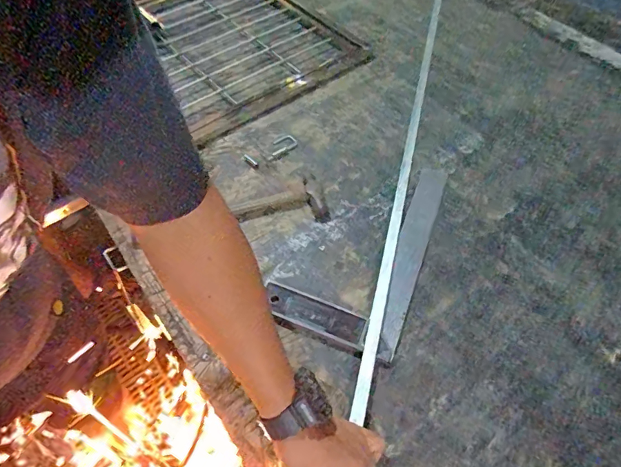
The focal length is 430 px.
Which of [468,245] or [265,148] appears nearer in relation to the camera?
[468,245]

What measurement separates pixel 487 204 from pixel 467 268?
131 millimetres

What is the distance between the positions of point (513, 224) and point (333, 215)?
0.912ft

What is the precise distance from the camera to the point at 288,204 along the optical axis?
2.166 feet

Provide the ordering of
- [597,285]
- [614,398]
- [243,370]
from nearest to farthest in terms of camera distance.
[243,370] < [614,398] < [597,285]

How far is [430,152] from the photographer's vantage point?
2.375ft

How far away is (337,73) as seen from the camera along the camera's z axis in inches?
33.49

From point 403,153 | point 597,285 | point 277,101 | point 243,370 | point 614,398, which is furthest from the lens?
point 277,101

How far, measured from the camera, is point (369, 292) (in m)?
0.58

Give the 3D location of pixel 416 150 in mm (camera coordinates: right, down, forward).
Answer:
(178, -139, 723)

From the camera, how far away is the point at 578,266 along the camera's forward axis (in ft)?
2.03

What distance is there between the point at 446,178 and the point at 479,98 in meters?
0.24

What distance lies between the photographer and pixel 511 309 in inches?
22.62

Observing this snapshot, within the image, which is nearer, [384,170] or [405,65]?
[384,170]

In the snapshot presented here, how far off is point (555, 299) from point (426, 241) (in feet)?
0.62

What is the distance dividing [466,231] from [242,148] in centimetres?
39.0

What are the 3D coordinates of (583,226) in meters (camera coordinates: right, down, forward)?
(0.422, -0.010, 0.663)

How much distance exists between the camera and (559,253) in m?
0.63

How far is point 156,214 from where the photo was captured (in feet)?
1.14

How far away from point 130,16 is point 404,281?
0.46 metres

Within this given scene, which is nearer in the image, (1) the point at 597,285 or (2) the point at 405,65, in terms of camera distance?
(1) the point at 597,285

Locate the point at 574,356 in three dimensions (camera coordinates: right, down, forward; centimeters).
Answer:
(33.3, 15.4, 54.2)

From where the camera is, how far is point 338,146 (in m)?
0.73
